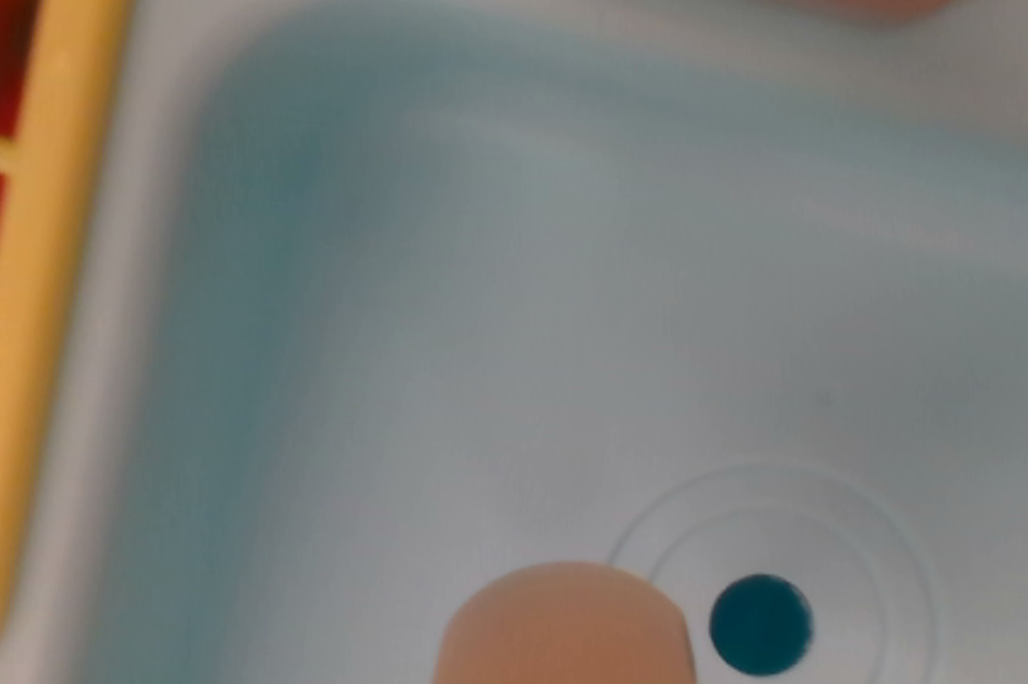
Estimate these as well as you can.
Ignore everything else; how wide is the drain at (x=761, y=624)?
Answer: 0.7 inches
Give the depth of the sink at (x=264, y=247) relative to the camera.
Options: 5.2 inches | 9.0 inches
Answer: 9.0 inches
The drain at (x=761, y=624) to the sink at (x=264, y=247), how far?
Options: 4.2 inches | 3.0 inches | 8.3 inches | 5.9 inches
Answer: 4.2 inches
